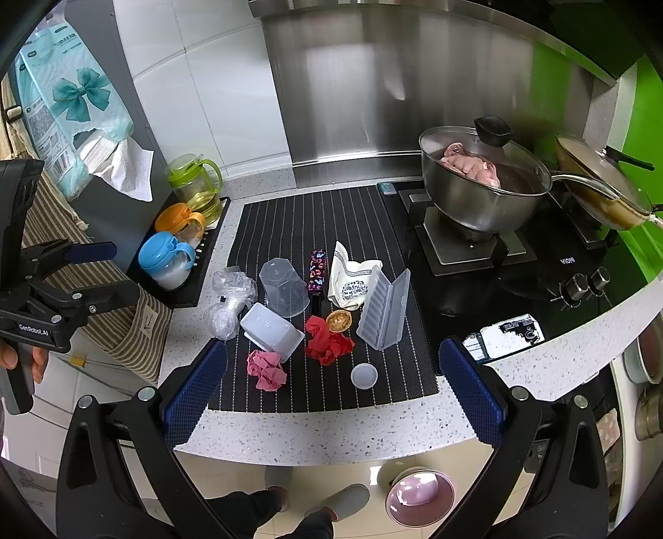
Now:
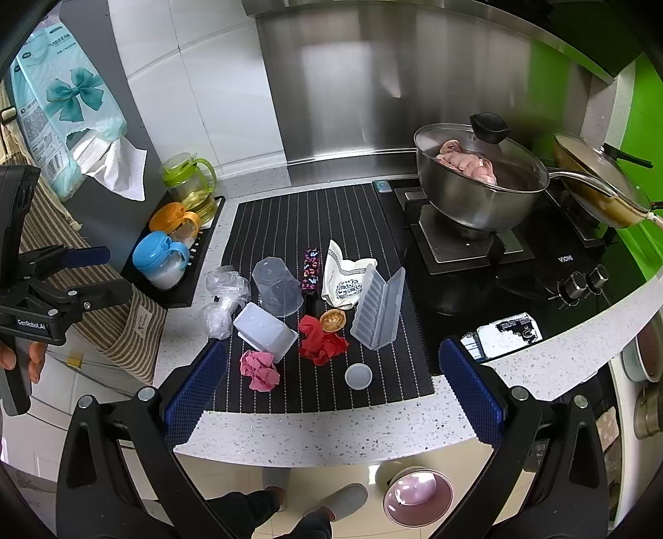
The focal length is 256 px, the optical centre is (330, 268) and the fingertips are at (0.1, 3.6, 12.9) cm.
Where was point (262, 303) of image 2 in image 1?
[269, 303]
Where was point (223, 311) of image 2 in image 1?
[229, 311]
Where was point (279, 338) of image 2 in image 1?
[285, 338]
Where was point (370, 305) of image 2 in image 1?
[376, 306]
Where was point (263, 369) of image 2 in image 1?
[270, 368]
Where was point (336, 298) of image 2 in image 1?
[342, 299]
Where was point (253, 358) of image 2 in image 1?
[260, 358]
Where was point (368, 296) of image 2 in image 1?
[374, 297]
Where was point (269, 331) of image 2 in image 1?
[275, 331]
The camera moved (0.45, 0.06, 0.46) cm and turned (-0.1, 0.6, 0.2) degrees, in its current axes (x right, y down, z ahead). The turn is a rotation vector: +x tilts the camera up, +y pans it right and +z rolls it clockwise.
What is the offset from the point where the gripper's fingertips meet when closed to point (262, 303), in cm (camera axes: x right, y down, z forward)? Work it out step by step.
Match in image 1: (269, 303)
Lens distortion: small
Without the rotation = (269, 303) rotated by (0.1, -0.6, -0.2) degrees = (266, 303)
Shift in x = 266 - 262 = 4 px, too small to triangulate
Depth: about 35.3 cm
Right of the camera: about -9.7 cm
Down from the camera: about 4.9 cm
Offset = (right, down, depth) - fingertips = (-9.7, 4.9, 35.3) - (0.1, 3.6, 12.9) = (-9.8, 1.3, 22.4) cm
Between the fingers? no
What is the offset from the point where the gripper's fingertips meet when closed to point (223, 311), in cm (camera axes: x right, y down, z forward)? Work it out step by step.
Match in image 1: (229, 311)
Lens distortion: small
Without the rotation = (229, 311) rotated by (0.1, -0.6, -0.2) degrees = (226, 311)
Shift in x = 226 - 223 = 3 px, too small to triangulate
Depth: about 34.7 cm
Right of the camera: about -15.7 cm
Down from the camera: about 6.2 cm
Offset = (right, down, depth) - fingertips = (-15.7, 6.2, 34.7) - (0.1, 3.6, 12.9) = (-15.8, 2.6, 21.8) cm
Between the fingers? no
